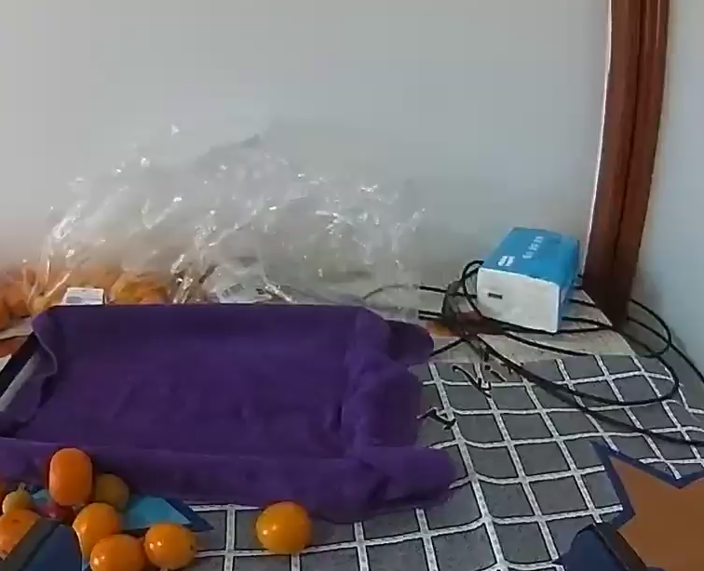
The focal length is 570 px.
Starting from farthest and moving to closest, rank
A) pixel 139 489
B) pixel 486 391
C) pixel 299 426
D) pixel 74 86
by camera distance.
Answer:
pixel 74 86 > pixel 486 391 > pixel 299 426 > pixel 139 489

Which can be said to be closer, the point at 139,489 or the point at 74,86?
the point at 139,489

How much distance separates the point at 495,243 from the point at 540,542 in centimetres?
44.7

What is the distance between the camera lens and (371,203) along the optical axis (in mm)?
560

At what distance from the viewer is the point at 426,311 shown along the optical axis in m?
0.60

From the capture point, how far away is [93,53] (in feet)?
1.86

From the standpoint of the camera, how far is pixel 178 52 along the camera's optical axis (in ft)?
1.91

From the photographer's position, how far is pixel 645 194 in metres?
0.64

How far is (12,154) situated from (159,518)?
0.49 m

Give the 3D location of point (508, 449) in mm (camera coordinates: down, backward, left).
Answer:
(122, -411, -120)

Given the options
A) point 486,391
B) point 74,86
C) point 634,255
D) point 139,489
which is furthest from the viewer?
point 634,255

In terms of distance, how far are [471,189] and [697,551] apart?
48.4 cm

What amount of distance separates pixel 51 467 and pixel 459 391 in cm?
32.8

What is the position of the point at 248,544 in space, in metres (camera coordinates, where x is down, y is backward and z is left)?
(0.166, -0.339, 0.067)

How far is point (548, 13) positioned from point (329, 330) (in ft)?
1.49

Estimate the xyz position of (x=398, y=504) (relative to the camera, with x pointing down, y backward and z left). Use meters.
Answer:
(0.145, -0.361, -0.032)

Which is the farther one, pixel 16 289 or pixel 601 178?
pixel 601 178

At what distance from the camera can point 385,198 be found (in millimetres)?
559

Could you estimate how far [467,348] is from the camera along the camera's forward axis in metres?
0.54

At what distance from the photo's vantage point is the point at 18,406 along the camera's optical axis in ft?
1.44

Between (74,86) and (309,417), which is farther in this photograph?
(74,86)

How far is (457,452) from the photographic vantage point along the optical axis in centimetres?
40.3

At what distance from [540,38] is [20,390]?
67.2 cm
